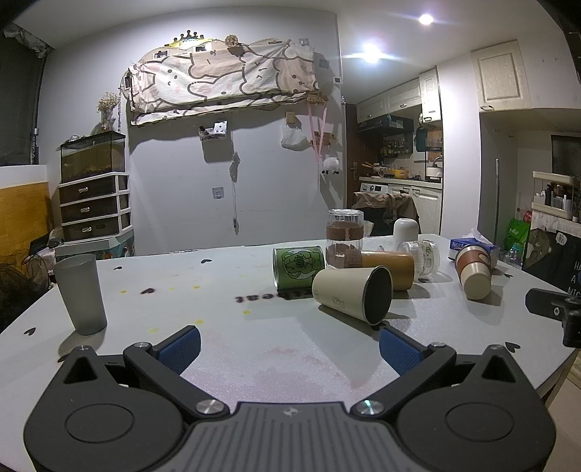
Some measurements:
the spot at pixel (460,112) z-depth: 1.502 metres
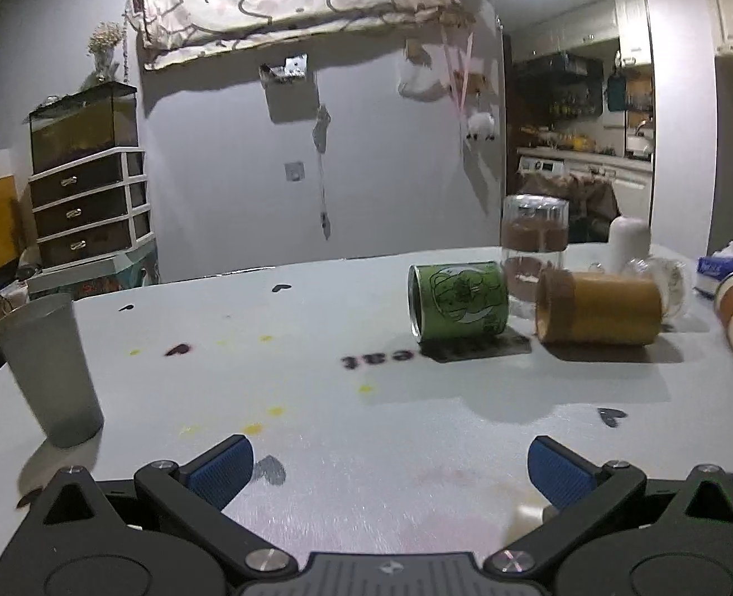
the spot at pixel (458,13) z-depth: 1.036 metres
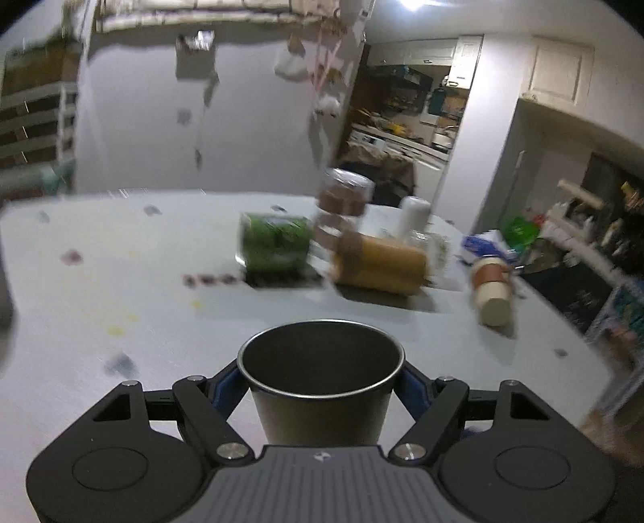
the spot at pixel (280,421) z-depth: 0.111 metres
